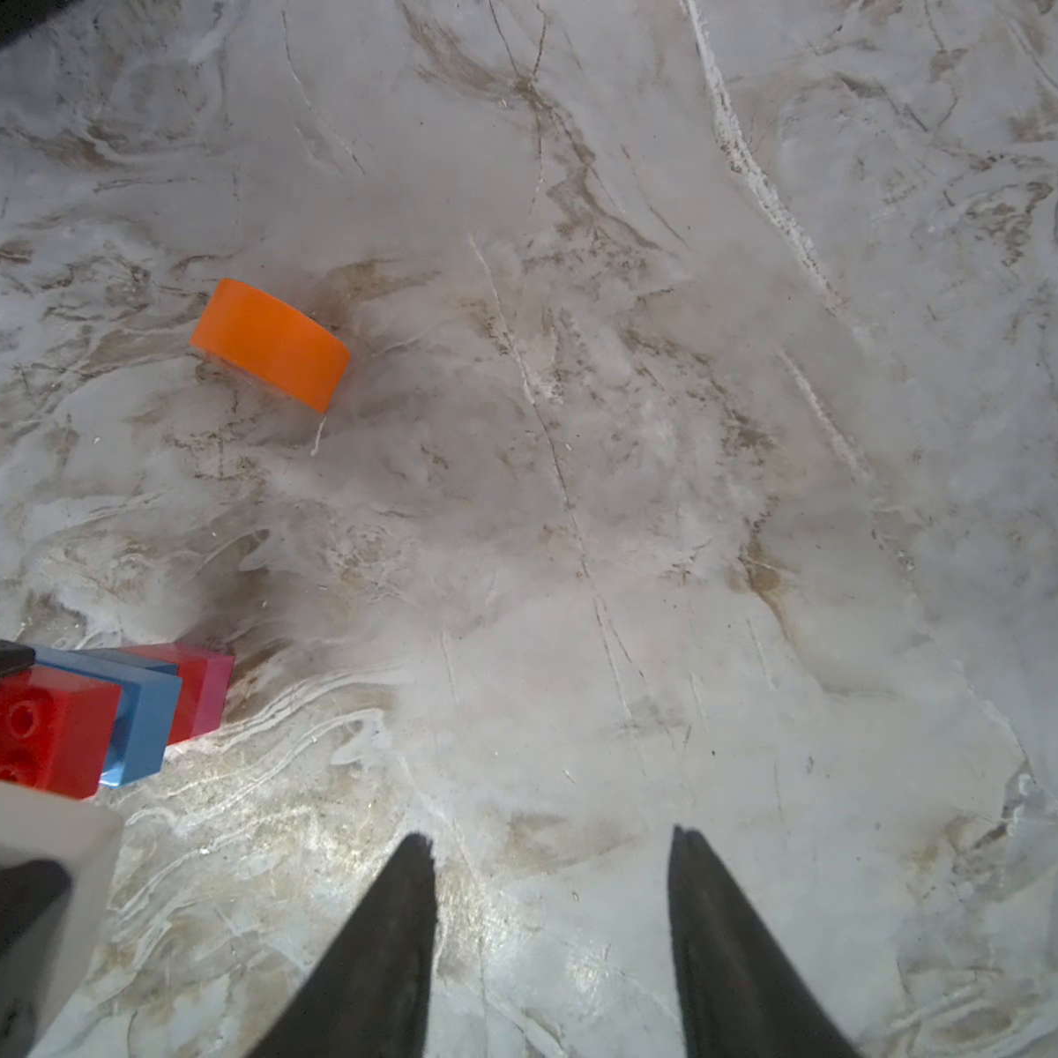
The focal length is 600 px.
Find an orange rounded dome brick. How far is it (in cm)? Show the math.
Position in the image: (254, 332)
Edges: (257, 377), (292, 308)
Size in the image = √((292 - 257)² + (377 - 308)²) = 77 px
True size ≈ 3.2 cm
Depth = focal length · true size / size in the image = 600 · 3.2 / 77 = 24.9 cm
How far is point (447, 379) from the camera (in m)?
0.286
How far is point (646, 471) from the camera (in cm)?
27.5
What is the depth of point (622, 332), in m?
0.284
